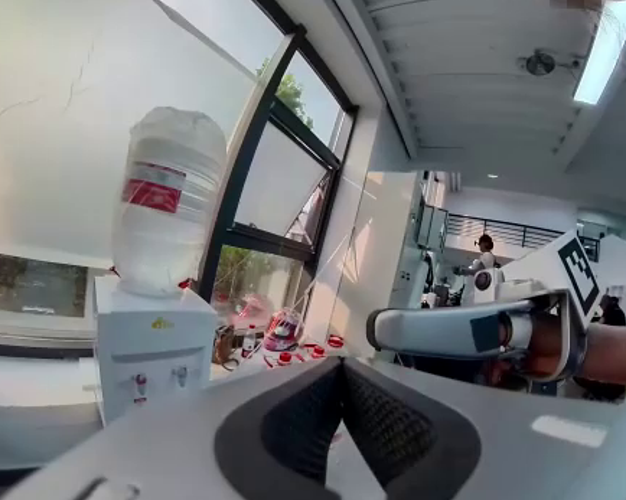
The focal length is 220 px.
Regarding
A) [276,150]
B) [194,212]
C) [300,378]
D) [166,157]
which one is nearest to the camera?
[300,378]

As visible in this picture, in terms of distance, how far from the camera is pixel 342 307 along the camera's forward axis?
162.1 cm

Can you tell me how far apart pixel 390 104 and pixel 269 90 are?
134.2 centimetres

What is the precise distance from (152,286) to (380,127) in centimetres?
202.6

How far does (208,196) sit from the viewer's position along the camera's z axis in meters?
0.550

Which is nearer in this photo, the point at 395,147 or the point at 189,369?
the point at 189,369

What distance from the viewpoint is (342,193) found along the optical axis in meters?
1.793

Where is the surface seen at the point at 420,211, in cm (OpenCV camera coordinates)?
(97.3, -36.4, 182.1)

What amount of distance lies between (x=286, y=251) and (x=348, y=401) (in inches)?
58.25

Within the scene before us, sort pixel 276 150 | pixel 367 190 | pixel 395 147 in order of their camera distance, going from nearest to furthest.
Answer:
pixel 276 150 < pixel 367 190 < pixel 395 147

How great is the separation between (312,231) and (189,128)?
56.01 inches

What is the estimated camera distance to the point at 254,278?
1646 mm

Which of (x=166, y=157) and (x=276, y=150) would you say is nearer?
(x=166, y=157)

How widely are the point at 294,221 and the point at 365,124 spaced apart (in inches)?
43.53

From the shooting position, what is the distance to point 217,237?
3.522 feet

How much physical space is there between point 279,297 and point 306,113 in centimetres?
155.3

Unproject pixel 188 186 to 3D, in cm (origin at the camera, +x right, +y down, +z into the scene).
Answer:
(-29.8, -15.0, 48.1)

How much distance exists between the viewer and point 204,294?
1.055m

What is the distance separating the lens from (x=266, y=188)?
1402 mm

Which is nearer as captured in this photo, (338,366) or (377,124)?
(338,366)

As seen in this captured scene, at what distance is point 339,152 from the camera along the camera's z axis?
185.4 centimetres

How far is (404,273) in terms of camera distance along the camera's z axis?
158.2cm

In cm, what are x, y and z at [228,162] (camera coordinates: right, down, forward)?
(-45.4, -46.7, 109.7)
